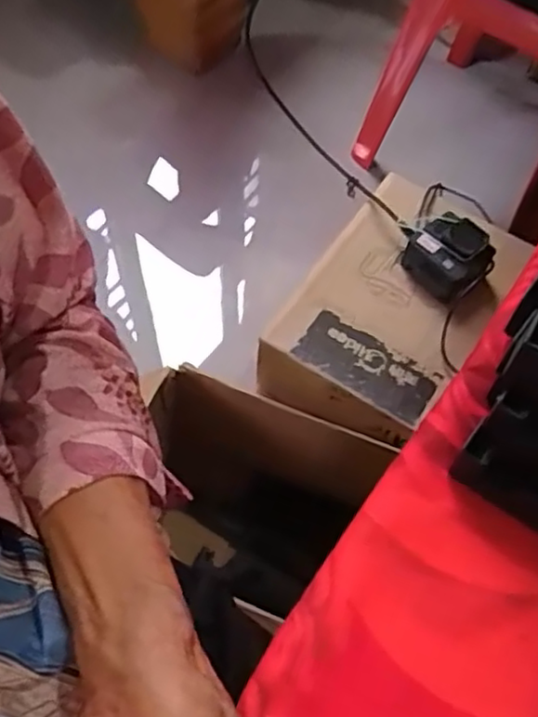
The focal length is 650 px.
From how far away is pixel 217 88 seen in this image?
4.300 feet

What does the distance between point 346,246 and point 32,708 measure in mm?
709

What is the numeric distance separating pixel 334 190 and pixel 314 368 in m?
0.783

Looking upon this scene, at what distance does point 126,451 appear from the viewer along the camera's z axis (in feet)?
0.990

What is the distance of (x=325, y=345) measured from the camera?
756 millimetres

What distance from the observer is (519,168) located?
1.560m

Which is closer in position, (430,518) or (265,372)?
(430,518)

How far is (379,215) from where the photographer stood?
855 mm

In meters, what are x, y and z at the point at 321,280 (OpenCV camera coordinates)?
(0.067, -0.091, 0.839)

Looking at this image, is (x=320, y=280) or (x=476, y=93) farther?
(x=476, y=93)

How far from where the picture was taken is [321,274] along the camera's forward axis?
0.847 metres

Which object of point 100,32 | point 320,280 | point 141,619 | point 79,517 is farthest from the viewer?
point 100,32

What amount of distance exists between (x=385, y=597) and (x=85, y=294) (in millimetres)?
218

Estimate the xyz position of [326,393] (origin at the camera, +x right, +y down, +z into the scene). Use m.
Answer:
(0.066, 0.045, 0.738)

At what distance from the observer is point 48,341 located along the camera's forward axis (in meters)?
0.323

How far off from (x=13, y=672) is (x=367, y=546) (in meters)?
0.169

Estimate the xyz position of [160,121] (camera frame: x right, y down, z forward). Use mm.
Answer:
(-229, -486, 1457)

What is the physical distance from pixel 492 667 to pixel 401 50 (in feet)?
3.687

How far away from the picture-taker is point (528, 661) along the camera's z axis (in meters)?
0.278

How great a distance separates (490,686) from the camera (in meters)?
0.273

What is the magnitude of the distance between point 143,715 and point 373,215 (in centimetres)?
74.1

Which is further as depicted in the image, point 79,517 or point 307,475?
point 307,475

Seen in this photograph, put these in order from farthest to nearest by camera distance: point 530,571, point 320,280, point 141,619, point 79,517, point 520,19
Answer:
point 520,19 → point 320,280 → point 530,571 → point 79,517 → point 141,619
